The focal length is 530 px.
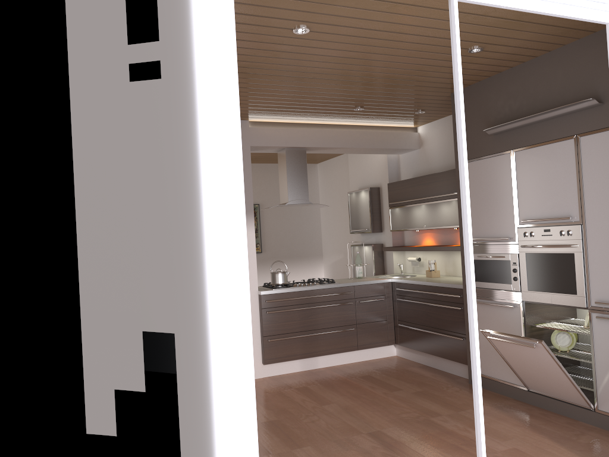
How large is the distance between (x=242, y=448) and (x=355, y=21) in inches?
95.9

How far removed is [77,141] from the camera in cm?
170

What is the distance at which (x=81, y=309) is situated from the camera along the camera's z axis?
1.68 m

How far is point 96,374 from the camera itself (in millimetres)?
1694

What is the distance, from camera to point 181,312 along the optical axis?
1.81 m

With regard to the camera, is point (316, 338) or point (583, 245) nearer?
point (583, 245)

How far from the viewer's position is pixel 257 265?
861 cm

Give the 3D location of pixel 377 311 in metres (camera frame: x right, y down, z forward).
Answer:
(0.83, 0.94, 5.99)

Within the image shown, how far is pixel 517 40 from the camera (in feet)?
11.9

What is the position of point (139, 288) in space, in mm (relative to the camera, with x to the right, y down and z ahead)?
(-550, 201, 1756)

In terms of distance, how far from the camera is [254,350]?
5.48 meters

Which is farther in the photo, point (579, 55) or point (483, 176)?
point (483, 176)

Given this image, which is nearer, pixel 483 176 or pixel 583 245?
pixel 583 245

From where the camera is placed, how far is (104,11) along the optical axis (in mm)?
1748

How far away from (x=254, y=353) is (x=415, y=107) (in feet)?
9.92

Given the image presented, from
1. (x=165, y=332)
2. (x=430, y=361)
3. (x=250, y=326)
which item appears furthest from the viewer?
(x=430, y=361)

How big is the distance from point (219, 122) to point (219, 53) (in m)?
0.26

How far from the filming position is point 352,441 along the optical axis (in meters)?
3.66

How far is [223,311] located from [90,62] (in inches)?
37.2

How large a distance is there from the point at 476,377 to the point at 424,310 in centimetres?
322

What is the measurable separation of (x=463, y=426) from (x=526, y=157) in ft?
6.92

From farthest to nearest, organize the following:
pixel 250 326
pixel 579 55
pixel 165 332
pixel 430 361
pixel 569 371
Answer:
pixel 430 361 > pixel 569 371 > pixel 579 55 > pixel 250 326 > pixel 165 332

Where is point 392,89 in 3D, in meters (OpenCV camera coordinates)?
(0.78, -1.23, 4.68)
